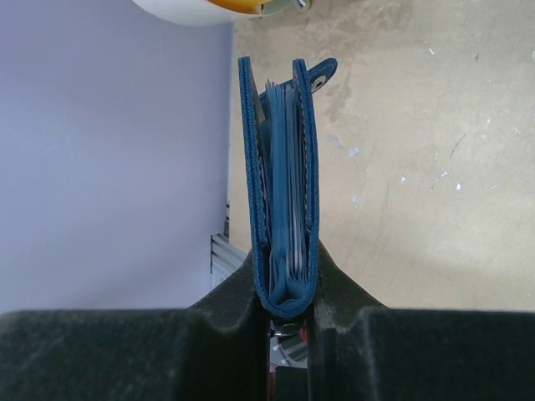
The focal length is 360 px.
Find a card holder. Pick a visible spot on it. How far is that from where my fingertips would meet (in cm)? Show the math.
Where the fingertips would meet: pixel (289, 243), depth: about 15.0 cm
Card holder: pixel (277, 110), depth: about 9.7 cm
Ahead = object depth - fingertip depth = 9.7 - 15.0 = -5.3 cm
Right of the fingertips: about -0.3 cm
Down from the fingertips: about -4.1 cm
Total distance = sqrt(ahead^2 + right^2 + down^2) = sqrt((-5.3)^2 + (-0.3)^2 + (-4.1)^2) = 6.7 cm
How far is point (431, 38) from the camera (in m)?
0.41
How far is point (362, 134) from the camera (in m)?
0.50
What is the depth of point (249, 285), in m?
0.09
